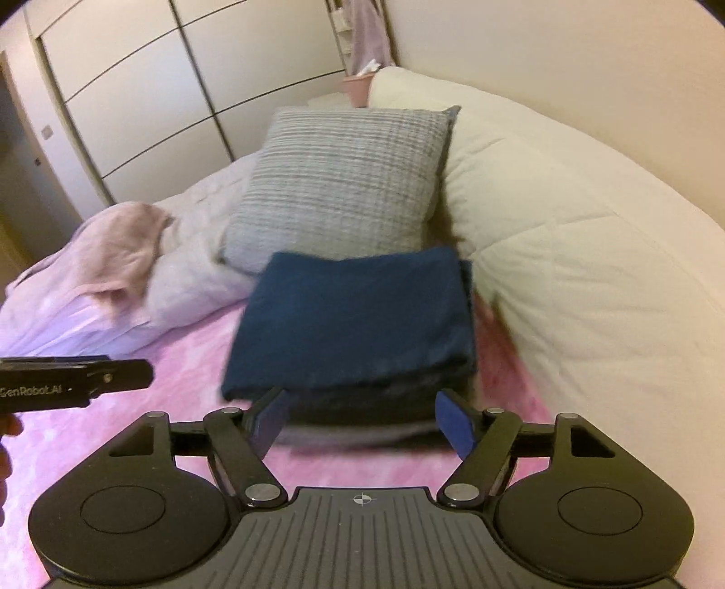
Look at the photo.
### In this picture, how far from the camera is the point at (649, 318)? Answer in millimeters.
about 221 millimeters

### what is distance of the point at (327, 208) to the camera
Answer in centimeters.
about 55.4 centimeters

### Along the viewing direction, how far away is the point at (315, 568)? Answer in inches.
about 1.5 inches

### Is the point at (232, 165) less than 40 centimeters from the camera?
no

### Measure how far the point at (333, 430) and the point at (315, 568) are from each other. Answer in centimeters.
about 38.0 centimeters

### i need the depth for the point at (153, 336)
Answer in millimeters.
about 676 millimeters

